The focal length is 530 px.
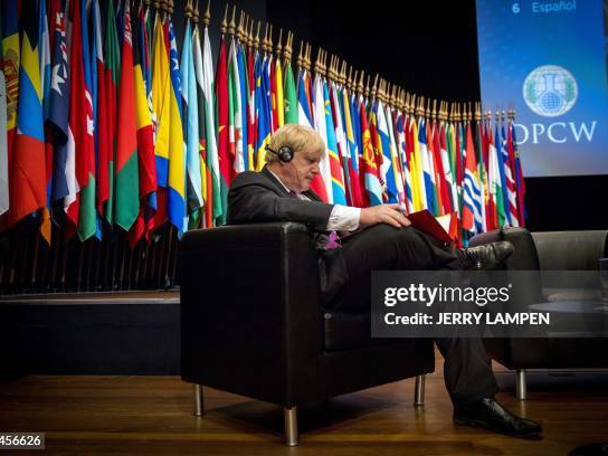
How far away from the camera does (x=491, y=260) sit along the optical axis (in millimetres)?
1739

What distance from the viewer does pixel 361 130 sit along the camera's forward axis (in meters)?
4.61

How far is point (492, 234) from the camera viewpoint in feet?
7.19

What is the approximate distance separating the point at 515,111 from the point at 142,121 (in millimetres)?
3776

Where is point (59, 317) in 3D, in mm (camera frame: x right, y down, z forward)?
(-1160, 427, 2515)

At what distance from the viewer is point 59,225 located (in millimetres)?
2789

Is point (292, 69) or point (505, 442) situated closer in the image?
point (505, 442)

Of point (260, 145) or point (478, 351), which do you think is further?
point (260, 145)

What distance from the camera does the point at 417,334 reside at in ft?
5.43

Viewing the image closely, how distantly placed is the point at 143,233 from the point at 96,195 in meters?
0.33

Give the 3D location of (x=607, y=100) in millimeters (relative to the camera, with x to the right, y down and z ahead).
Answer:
(2911, -1228, 5020)

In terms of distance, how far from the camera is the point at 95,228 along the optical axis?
283 centimetres

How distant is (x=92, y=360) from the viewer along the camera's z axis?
254 cm

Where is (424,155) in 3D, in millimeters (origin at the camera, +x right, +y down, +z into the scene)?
(1151, -691, 5031)

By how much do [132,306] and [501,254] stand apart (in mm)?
1693

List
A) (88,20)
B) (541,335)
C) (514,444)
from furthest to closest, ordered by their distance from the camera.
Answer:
(88,20) > (541,335) > (514,444)

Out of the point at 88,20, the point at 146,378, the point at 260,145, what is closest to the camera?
the point at 146,378

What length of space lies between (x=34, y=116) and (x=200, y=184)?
3.16 ft

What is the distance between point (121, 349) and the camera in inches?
99.9

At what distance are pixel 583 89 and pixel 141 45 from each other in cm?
415

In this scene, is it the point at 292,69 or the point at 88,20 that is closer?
the point at 88,20

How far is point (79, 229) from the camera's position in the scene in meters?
2.78

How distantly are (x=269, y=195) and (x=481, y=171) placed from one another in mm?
4028
